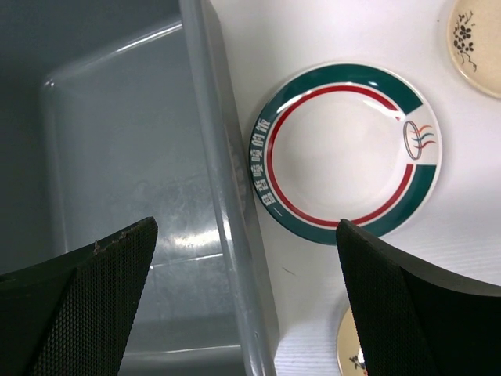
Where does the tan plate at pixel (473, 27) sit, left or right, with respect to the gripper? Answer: Hmm, right.
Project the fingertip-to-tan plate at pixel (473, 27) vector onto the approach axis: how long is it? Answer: Estimated 24.5 centimetres.
